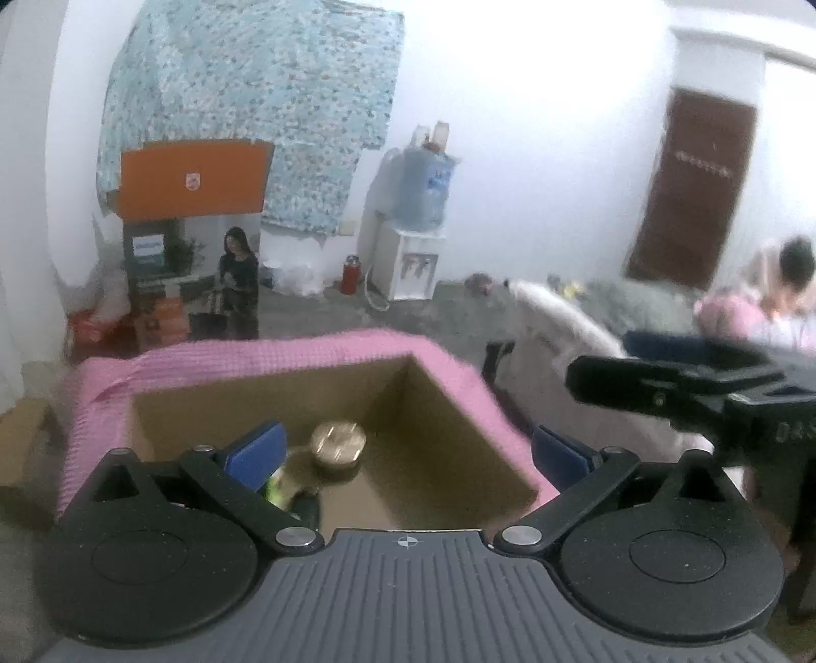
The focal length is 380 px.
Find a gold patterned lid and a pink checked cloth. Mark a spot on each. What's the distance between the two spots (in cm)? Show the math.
Gold patterned lid: at (338, 442), depth ≈ 37.6 cm
Pink checked cloth: at (103, 387), depth ≈ 37.5 cm
Offset across the image ≈ 32.6 cm
Depth offset = 37.6 - 37.5 = 0.1 cm
Distance = sqrt(offset across the image^2 + depth offset^2) = sqrt(32.6^2 + 0.1^2) = 32.6 cm
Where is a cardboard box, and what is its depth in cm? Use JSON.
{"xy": [429, 473], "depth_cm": 41.6}
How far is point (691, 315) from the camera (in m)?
0.930
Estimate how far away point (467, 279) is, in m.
2.217
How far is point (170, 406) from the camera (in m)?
0.302
